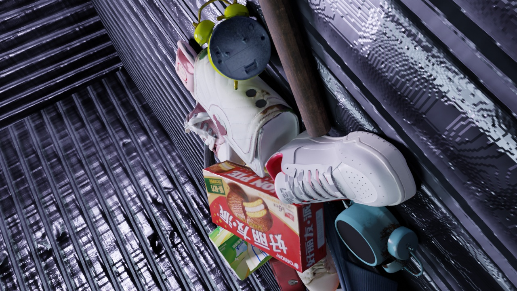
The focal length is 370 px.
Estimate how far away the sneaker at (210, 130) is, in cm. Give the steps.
Edges: (191, 111), (244, 164)
Real size parallel to the image plane: about 15.4 cm
Apparent size = sqrt((244 - 191)^2 + (164 - 111)^2) = 75 px
Depth = focal length * real size / apparent size = 370 * 15.4 / 75 = 76.0 cm
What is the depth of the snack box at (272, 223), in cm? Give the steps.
Edges: (205, 185), (326, 244)
Real size parallel to the image plane: about 22.5 cm
Apparent size = sqrt((326 - 205)^2 + (244 - 185)^2) = 135 px
Depth = focal length * real size / apparent size = 370 * 22.5 / 135 = 61.7 cm
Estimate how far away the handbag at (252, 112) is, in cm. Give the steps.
Edges: (198, 54), (287, 143)
Real size parallel to the image plane: about 20.5 cm
Apparent size = sqrt((287 - 198)^2 + (143 - 54)^2) = 126 px
Depth = focal length * real size / apparent size = 370 * 20.5 / 126 = 60.2 cm
